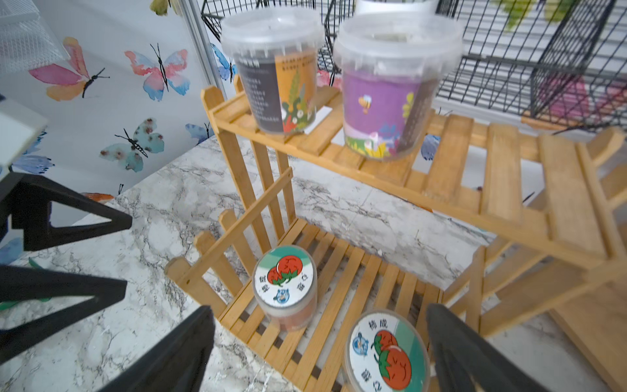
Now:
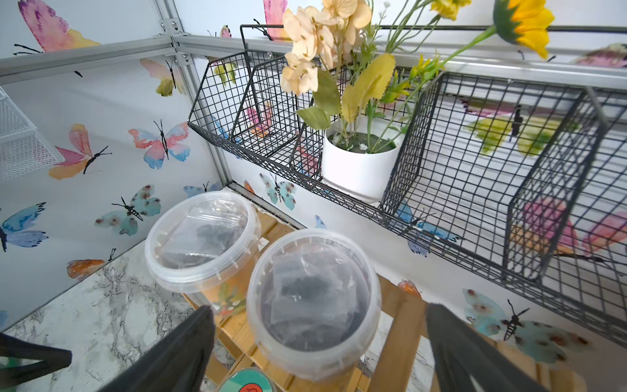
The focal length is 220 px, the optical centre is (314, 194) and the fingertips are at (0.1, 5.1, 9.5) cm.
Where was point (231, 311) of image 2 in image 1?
[294, 126]
